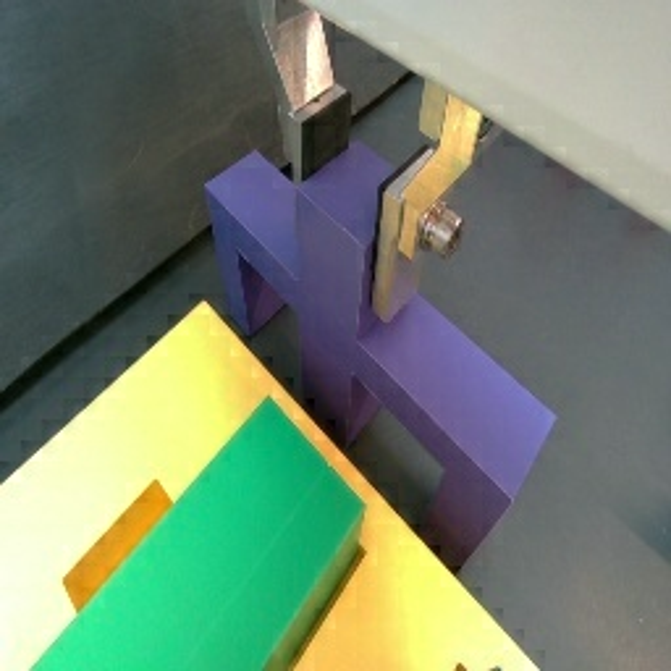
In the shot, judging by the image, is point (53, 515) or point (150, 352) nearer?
point (53, 515)

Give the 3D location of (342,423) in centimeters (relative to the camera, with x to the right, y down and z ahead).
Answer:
(0.7, 3.1, 20.0)

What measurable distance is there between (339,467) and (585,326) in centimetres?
18.3

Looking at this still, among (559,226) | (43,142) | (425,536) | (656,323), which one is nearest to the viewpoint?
(425,536)

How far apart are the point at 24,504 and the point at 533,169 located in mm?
340

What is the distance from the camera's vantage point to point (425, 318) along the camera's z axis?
0.16m

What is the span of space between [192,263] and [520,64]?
0.23 m

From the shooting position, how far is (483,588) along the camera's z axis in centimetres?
17.2

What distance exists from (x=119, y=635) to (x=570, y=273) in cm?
27.4

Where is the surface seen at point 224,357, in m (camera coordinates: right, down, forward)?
(-0.040, 0.006, 0.158)

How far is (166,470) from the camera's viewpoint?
0.14 m

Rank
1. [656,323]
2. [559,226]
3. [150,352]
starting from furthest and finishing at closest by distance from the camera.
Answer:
[559,226] > [656,323] > [150,352]

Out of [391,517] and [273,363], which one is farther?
[273,363]

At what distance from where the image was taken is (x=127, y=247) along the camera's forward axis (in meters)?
0.23

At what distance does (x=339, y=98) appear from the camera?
14.0 centimetres

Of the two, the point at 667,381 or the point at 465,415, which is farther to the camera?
the point at 667,381

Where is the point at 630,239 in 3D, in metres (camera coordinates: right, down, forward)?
(0.205, -0.050, 0.275)

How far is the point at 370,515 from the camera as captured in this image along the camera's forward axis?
0.430 feet

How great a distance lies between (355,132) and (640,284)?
21.4 cm

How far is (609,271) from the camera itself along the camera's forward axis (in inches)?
10.28

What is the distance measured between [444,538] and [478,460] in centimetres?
5.4

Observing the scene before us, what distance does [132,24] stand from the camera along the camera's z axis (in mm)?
231

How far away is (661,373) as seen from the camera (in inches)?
8.85
